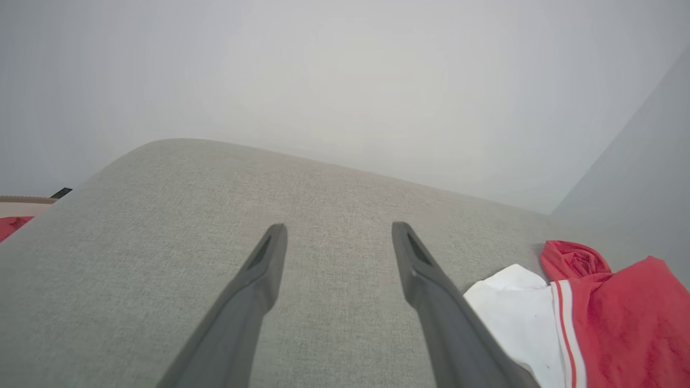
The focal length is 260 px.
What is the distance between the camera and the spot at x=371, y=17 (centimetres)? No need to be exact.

Roughly 48 cm.

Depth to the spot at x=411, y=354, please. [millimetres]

Roughly 211 mm.

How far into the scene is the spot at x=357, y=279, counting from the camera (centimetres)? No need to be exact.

Roughly 25 cm.

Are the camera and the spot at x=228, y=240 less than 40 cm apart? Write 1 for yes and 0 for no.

1

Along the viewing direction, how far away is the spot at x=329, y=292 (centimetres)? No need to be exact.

Roughly 24 cm.

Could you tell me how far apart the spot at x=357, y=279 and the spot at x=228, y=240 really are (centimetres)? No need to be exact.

Roughly 13 cm.

